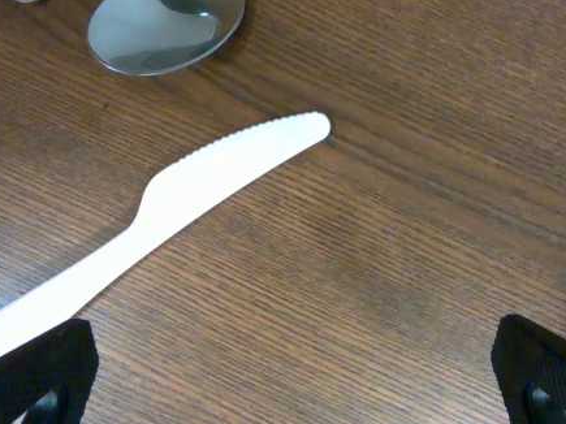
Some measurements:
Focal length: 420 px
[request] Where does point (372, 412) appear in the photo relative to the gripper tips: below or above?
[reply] Point (372, 412) appears below the gripper tips in the photo.
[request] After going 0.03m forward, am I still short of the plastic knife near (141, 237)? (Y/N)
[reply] Y
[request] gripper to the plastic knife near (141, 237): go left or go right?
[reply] From what I can see, left.
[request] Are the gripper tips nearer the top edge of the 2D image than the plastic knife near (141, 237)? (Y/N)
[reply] N.
